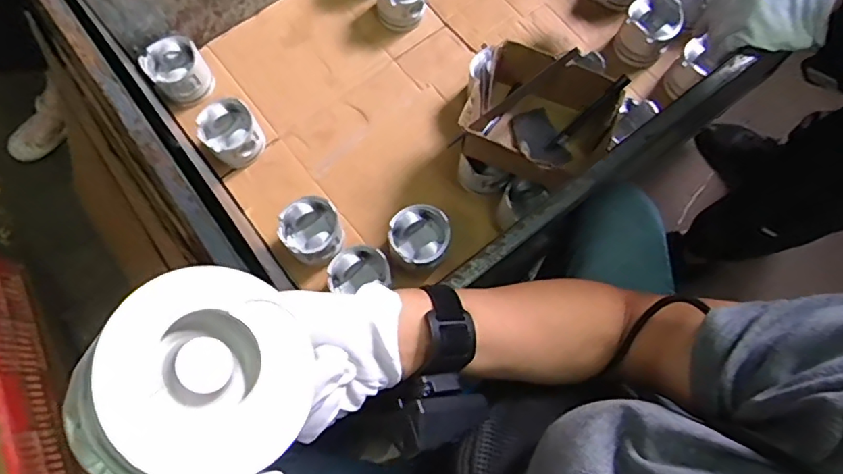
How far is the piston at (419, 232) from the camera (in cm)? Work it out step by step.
Endpoints: (419, 204), (419, 269)
True span ≈ 10.4 cm
Span in pixels = 269 − 204 = 65 px
Focal length ≈ 540 px
Depth = focal length × true span / span in pixels = 540 × 10.4 / 65 = 86.4 cm
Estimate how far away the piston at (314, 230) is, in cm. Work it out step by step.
Endpoints: (310, 195), (310, 265)
True span ≈ 11.2 cm
Span in pixels = 265 − 195 = 70 px
Depth = focal length × true span / span in pixels = 540 × 11.2 / 70 = 86.4 cm
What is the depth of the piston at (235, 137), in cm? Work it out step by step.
Endpoints: (207, 105), (255, 159)
True span ≈ 12.1 cm
Span in pixels = √((255 − 207)² + (159 − 105)²) = 72 px
Depth = focal length × true span / span in pixels = 540 × 12.1 / 72 = 90.8 cm
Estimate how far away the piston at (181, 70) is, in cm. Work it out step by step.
Endpoints: (157, 40), (196, 101)
True span ≈ 12.8 cm
Span in pixels = √((196 − 157)² + (101 − 40)²) = 72 px
Depth = focal length × true span / span in pixels = 540 × 12.8 / 72 = 96.0 cm
